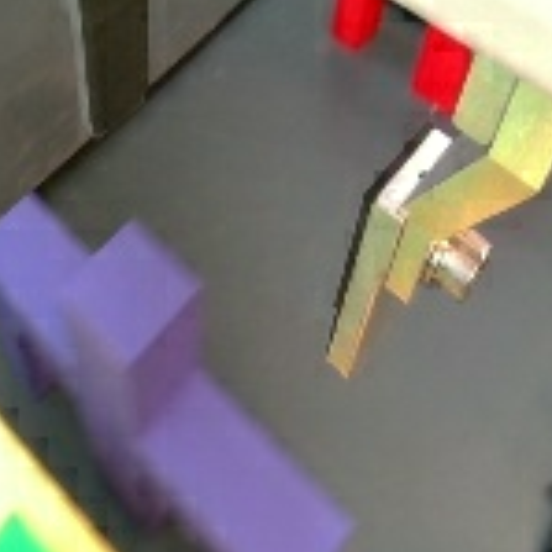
### What's the camera depth reading for pixel [16, 216], in millimeters?
218 mm

### Which is at a greater distance from the camera, pixel [5, 53] or pixel [209, 494]?
pixel [5, 53]

### How much farther into the scene does pixel [250, 405] lie than pixel [27, 550], in millimeters?
124 mm

